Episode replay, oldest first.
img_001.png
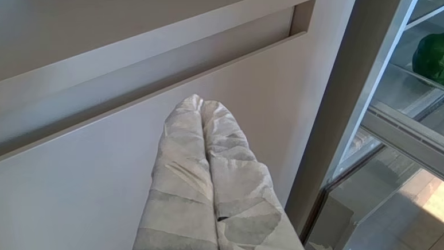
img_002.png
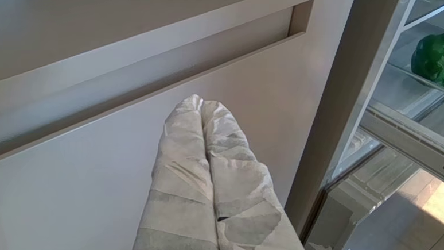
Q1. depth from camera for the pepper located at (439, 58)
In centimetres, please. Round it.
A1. 65 centimeters

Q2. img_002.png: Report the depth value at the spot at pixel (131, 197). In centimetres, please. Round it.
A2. 32 centimeters

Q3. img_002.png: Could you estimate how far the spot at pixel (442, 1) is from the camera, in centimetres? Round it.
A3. 62 centimeters

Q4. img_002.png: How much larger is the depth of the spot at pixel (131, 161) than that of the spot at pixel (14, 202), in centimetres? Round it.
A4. 6 centimeters

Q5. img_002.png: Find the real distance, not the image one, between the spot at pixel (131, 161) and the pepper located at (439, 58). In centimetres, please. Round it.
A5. 56 centimeters

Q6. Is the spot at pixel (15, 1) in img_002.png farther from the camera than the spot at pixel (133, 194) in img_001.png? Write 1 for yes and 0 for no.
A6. 0

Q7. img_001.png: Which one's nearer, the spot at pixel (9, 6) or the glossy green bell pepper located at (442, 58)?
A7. the spot at pixel (9, 6)

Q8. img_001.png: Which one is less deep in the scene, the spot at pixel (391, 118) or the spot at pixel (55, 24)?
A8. the spot at pixel (55, 24)

